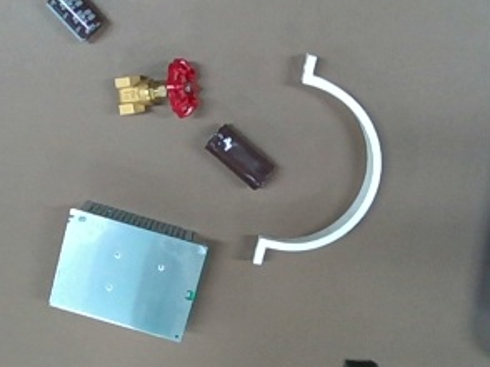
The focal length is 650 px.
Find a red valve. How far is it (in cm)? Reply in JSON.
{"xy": [180, 84], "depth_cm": 56.1}
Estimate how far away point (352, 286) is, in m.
0.622
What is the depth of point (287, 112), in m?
0.599
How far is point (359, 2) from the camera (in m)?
0.578
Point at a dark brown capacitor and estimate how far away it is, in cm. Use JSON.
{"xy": [229, 144], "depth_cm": 58.6}
